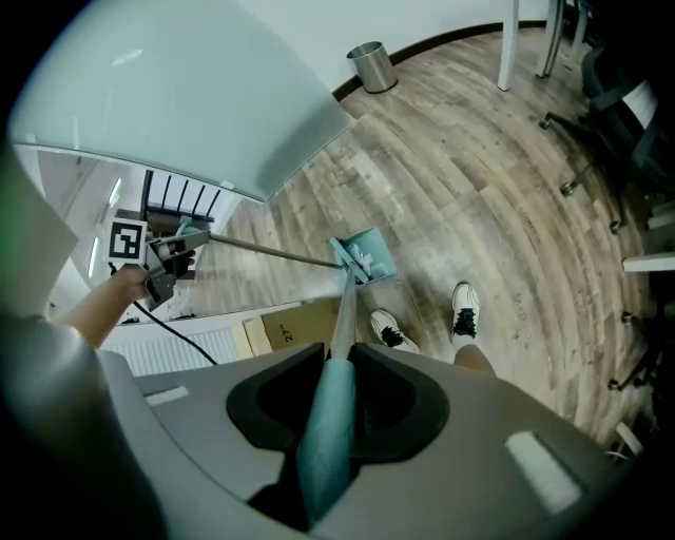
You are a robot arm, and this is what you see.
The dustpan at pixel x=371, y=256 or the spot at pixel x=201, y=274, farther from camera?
The spot at pixel x=201, y=274.
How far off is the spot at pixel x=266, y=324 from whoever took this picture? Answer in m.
Around 0.449 m.
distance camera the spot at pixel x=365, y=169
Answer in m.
Depth: 0.762 m.
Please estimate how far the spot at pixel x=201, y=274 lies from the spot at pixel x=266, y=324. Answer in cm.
263.7 cm or so.
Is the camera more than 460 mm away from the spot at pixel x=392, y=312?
Yes
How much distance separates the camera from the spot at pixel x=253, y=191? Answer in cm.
Depth: 104.1 cm.
